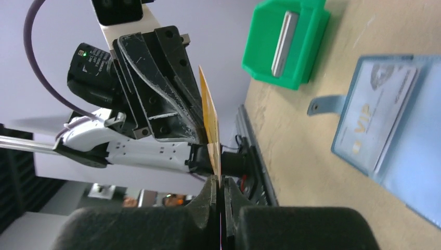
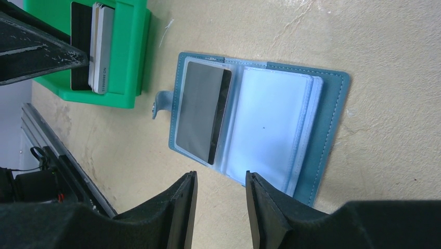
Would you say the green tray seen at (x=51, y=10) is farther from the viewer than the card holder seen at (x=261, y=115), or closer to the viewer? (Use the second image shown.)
farther
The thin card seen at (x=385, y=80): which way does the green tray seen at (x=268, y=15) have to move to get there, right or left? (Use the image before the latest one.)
right
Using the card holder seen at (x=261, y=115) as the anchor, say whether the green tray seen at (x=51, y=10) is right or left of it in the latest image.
left
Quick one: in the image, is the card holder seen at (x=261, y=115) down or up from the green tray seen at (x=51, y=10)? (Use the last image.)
down
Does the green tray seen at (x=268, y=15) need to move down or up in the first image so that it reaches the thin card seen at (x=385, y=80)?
down
